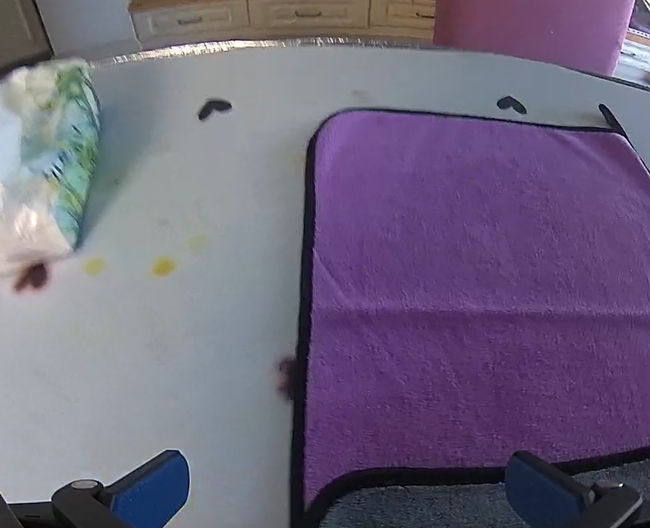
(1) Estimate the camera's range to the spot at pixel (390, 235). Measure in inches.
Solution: 11.5
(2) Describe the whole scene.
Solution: A purple cloth with black trim lies on a pale tabletop marked with dark hearts and yellow spots, with a grey cloth at the near edge. A plastic pack with a leafy print sits on the left, and wooden drawers and a pink object are visible in the background. Two blue-padded gripper fingers show at the bottom.
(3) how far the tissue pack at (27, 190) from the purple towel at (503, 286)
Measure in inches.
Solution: 11.6
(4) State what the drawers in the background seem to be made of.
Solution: The drawers seem to be made of light-coloured wood.
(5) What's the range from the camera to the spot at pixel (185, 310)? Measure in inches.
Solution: 10.6
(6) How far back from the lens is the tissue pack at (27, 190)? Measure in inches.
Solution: 10.0
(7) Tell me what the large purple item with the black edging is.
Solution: It is a cloth that looks like a small towel, lying flat.
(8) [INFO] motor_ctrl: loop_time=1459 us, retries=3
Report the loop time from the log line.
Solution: The loop time is 1459 us.
